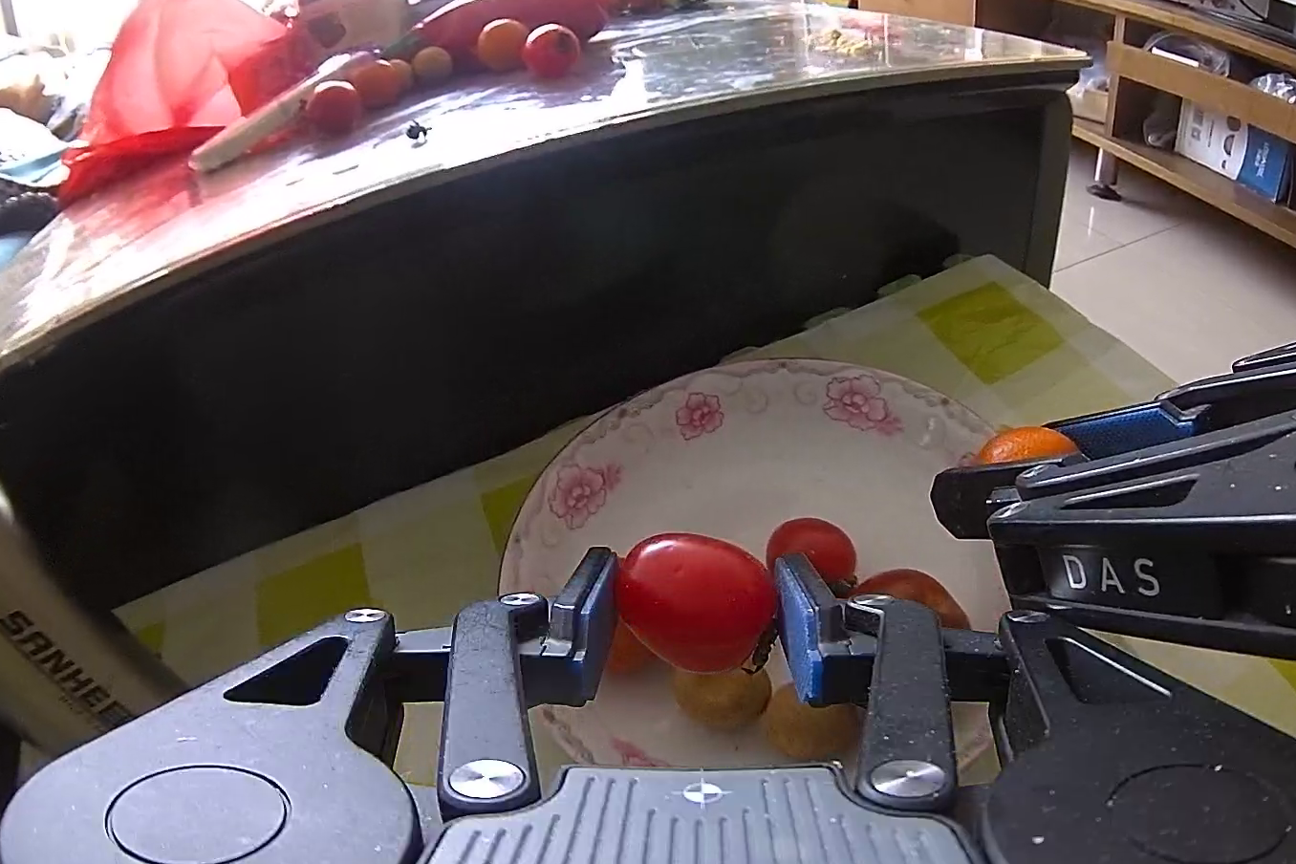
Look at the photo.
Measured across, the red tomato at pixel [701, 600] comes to 3.1 centimeters.
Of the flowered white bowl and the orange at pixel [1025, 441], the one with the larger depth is the flowered white bowl.
